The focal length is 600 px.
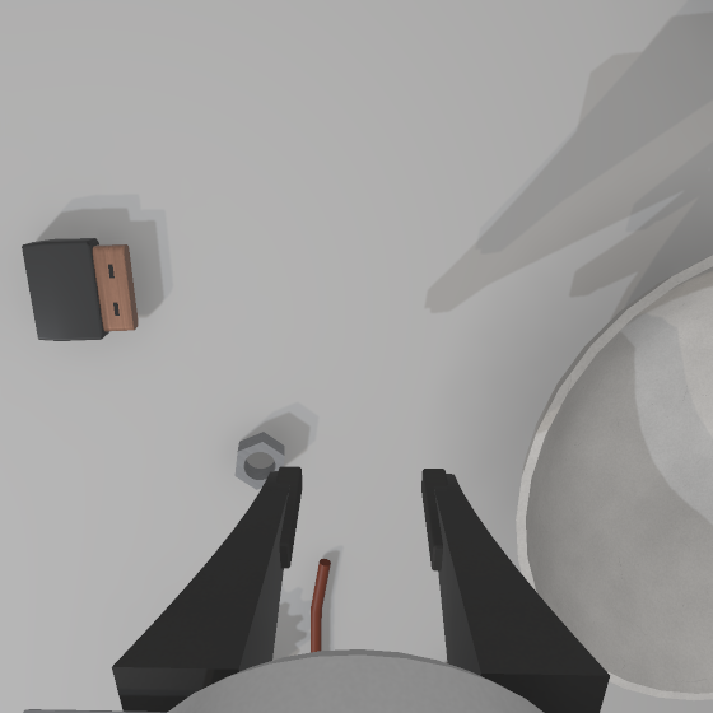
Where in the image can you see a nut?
[259, 446]

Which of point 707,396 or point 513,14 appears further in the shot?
point 707,396

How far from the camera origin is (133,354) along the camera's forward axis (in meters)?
0.197

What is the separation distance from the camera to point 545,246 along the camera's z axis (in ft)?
0.664

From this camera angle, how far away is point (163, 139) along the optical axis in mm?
179

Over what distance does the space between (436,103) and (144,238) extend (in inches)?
3.94

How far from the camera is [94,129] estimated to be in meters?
0.177

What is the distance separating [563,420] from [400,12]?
141 millimetres

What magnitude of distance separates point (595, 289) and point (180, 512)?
0.550 feet

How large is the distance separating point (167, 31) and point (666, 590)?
26.0cm

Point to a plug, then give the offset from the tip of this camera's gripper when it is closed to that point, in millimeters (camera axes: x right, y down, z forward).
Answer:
(80, 288), offset (-84, -54, 13)

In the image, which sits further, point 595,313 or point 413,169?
point 595,313

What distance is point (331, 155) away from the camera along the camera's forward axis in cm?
18.6

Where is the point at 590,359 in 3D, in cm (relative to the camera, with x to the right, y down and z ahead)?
(6.5, 0.1, 16.6)

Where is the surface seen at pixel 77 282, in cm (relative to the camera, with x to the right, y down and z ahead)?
(-8.4, -2.2, 17.9)

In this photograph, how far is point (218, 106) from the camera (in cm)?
17.8

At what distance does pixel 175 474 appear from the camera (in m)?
0.212

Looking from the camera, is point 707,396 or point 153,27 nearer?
point 153,27

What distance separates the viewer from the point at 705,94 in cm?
19.4
